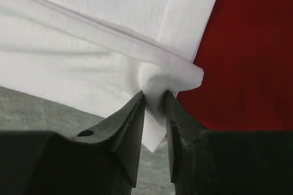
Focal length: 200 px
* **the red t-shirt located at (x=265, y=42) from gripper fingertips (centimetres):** 8
